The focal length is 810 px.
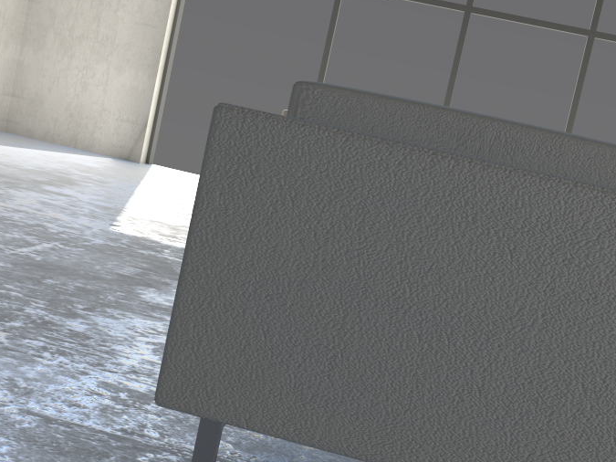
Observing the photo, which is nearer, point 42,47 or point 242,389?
point 242,389

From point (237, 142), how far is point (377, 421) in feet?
1.39

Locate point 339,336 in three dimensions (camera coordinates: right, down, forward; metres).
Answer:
(0.04, 0.14, 1.11)

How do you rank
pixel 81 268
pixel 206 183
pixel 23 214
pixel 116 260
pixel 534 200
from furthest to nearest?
pixel 23 214 → pixel 116 260 → pixel 81 268 → pixel 206 183 → pixel 534 200

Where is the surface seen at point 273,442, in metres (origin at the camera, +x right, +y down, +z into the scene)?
(-0.06, 0.39, 1.53)

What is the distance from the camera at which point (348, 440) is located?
1115 mm

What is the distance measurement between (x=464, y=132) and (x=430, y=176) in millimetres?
100

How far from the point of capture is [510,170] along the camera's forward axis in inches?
41.2

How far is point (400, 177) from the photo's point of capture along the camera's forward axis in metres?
1.07

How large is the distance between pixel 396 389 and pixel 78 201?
3123 mm

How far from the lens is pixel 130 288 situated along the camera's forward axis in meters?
2.46

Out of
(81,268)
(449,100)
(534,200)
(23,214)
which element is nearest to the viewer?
(534,200)

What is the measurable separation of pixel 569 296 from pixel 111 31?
6.10m

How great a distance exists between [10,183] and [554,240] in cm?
349

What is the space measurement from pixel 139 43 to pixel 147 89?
370 mm

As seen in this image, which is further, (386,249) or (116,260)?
(116,260)

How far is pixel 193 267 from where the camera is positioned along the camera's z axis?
1138mm

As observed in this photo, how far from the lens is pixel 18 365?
1.66 meters

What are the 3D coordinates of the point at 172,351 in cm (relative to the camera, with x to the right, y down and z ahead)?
(-19, 17, 116)

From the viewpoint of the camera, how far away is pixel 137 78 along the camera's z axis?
6568 mm

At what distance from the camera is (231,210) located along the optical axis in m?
1.12

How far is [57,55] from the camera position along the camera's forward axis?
6685 millimetres

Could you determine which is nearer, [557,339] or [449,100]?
[557,339]
